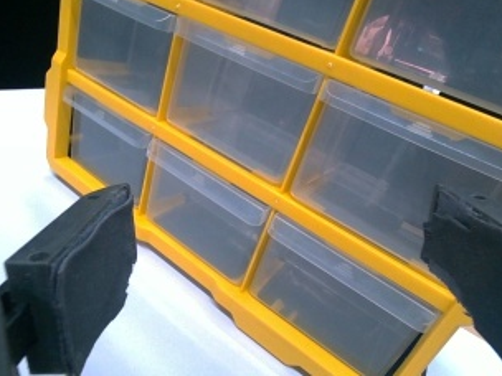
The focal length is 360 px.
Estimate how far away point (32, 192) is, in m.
0.352
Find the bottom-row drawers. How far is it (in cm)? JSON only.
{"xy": [342, 291], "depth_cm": 24.0}
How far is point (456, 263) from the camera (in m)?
0.088
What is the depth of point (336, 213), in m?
0.229
